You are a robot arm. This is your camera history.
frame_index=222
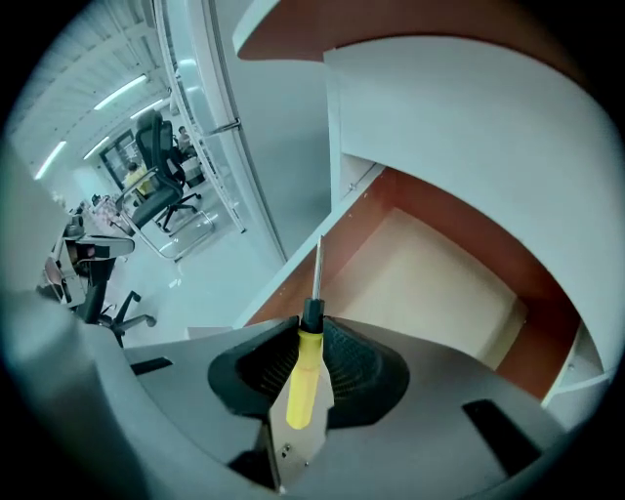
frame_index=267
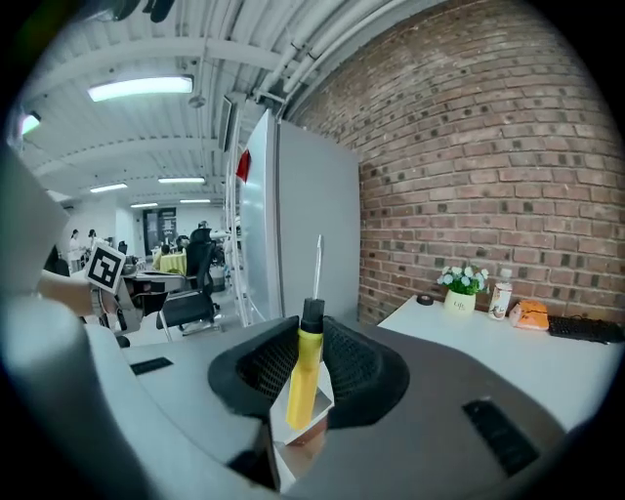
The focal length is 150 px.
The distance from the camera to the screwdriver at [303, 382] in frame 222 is 101 mm.
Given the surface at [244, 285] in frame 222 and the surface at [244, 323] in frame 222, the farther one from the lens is the surface at [244, 285] in frame 222.
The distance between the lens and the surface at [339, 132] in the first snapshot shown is 102 mm.
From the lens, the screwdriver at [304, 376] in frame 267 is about 99 mm away.
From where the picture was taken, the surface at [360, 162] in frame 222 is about 136 mm away.
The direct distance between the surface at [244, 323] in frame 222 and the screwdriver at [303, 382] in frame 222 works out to 88 mm.
